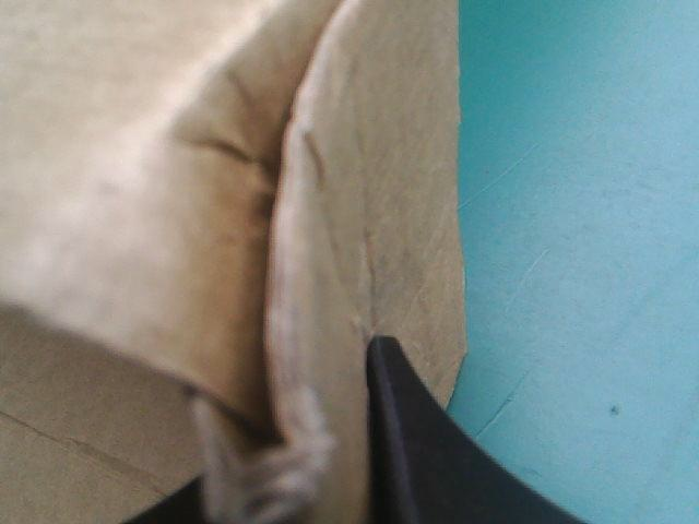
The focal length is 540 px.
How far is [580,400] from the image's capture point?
197mm

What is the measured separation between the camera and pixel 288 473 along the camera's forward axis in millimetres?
69

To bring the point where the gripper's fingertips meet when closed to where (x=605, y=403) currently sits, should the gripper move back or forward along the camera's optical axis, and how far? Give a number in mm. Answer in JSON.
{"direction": "forward", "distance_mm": 72}

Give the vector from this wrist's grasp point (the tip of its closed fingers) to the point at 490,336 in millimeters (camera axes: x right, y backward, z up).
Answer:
(55, -91, -7)

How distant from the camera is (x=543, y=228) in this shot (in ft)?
0.744

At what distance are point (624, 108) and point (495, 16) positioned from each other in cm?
8.4

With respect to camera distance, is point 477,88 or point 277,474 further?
point 477,88

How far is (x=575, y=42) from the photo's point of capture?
0.260 m

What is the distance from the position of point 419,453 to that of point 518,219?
171mm

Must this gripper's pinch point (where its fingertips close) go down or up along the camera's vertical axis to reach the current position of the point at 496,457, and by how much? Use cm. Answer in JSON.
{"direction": "down", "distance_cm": 4.8}

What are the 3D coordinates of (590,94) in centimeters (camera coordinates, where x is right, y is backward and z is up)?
(11.0, -24.7, 6.5)

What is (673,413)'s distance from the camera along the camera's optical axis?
18.7 cm

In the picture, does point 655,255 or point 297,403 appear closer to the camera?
point 297,403

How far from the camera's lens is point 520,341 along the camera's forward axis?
0.210 m

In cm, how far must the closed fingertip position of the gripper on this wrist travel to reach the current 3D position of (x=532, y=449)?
10.6

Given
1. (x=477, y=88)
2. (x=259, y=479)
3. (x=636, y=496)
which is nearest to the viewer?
(x=259, y=479)

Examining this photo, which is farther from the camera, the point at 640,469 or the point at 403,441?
the point at 640,469

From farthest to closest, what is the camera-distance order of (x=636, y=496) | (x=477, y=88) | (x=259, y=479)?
1. (x=477, y=88)
2. (x=636, y=496)
3. (x=259, y=479)

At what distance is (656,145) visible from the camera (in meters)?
0.227

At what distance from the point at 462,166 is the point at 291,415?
0.194 metres

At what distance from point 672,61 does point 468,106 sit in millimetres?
88

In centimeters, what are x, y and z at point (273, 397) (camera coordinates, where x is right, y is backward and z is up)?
(-1.0, -7.3, -2.2)

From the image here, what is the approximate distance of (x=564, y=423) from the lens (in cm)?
19.5

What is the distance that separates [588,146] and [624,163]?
16mm

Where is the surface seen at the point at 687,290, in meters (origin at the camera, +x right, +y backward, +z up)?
(0.125, -0.200, -0.020)

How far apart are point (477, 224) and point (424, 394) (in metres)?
0.150

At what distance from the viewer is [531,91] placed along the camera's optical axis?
10.08 inches
